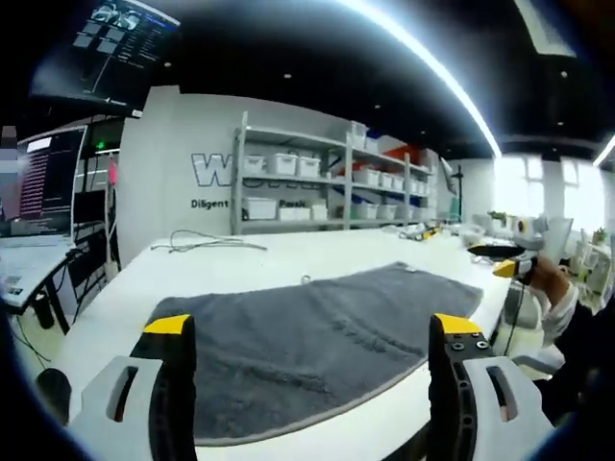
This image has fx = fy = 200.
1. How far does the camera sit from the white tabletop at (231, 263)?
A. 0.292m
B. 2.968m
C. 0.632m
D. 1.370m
C
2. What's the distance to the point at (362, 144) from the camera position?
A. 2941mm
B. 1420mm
A
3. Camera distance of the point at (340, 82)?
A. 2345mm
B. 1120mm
A
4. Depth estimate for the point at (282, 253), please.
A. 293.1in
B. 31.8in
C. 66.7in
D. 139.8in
B
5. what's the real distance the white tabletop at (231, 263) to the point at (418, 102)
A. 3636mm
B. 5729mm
A
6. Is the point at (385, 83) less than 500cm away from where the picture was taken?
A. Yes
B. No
A
